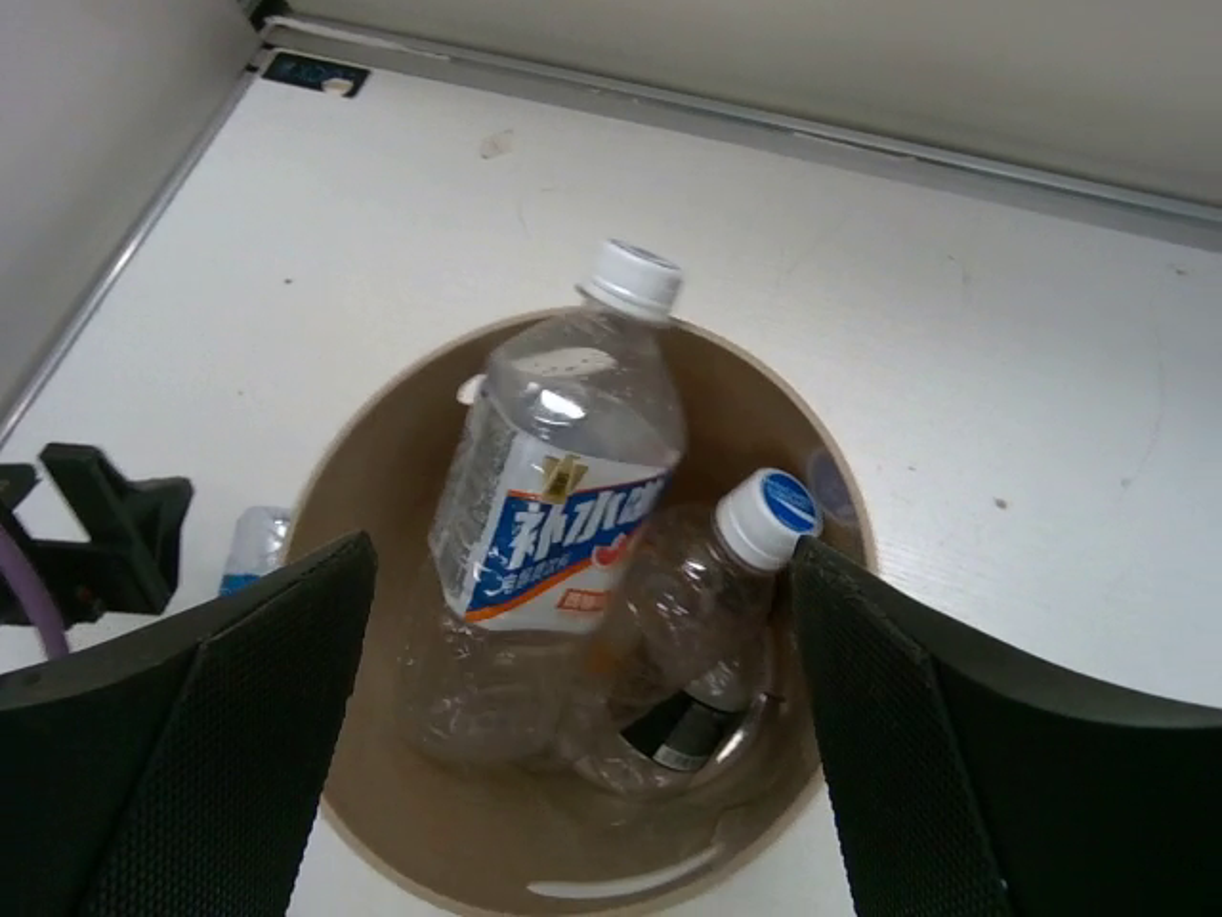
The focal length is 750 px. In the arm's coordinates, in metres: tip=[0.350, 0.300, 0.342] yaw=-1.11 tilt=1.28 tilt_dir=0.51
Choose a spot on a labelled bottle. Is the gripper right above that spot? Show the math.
Labelled bottle: at (575, 438)
Where the gripper would land: (662, 659)
Offset right in the image ≈ -0.016 m
Offset up in the image ≈ 0.055 m
Image right, in the arm's axes = (cos(yaw), sin(yaw)) = (cos(-1.11), sin(-1.11)) = (0.445, -0.896)
Image up, in the arm's axes = (-sin(yaw), cos(yaw)) = (0.896, 0.445)
Move = offset right * image right + offset up * image up = -0.016 * (0.445, -0.896) + 0.055 * (0.896, 0.445) = (0.042, 0.039) m
Target = tip + move = (0.350, 0.300) + (0.042, 0.039) = (0.392, 0.339) m
Length of the move = sqrt(0.042^2 + 0.039^2) = 0.057 m
Lined up (within 0.02 m)? 0.057 >= 0.02, so no
